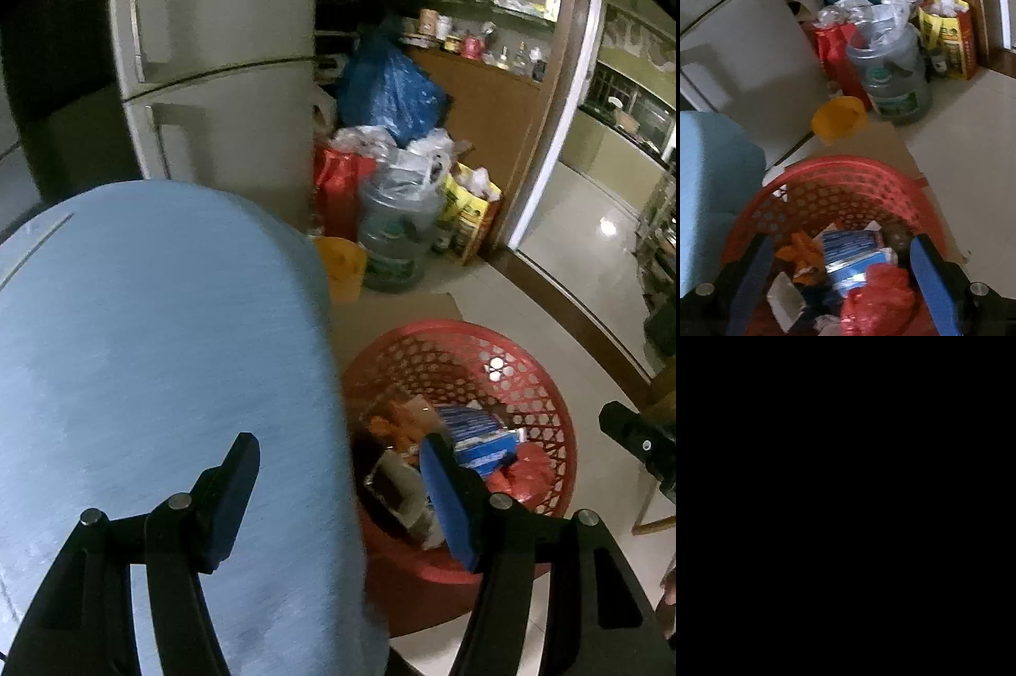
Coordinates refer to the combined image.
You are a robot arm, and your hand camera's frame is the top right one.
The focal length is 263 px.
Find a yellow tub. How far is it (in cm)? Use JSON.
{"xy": [839, 119], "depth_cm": 92.6}
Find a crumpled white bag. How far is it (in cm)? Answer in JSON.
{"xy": [830, 332], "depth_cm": 24.5}
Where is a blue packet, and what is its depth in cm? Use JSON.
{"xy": [856, 251], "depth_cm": 25.8}
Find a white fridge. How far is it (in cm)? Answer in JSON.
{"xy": [686, 8], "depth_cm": 63.1}
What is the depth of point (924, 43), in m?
0.944
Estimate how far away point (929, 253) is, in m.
0.098
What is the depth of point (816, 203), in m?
0.339
